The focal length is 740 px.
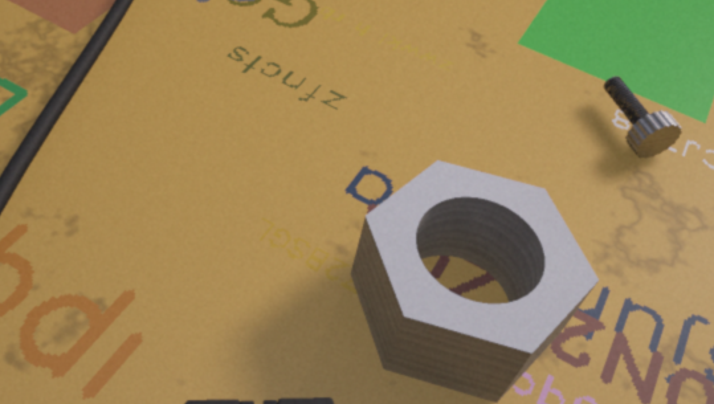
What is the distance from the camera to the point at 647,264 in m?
0.17

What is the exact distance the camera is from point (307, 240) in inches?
6.30

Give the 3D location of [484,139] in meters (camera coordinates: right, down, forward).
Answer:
(0.032, -0.016, 0.188)

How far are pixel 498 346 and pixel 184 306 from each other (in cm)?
6.1

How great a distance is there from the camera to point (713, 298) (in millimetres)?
167

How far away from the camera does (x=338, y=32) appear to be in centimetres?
20.7

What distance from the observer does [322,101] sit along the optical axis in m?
0.19

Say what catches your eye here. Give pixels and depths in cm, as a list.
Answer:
- bolt [645, 126]: 18.5 cm
- nut [484, 237]: 15.6 cm

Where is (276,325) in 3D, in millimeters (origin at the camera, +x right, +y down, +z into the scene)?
(-16, 24, 146)

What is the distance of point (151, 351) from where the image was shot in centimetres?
13.8

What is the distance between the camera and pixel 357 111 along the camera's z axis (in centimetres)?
18.8

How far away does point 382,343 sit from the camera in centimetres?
14.2
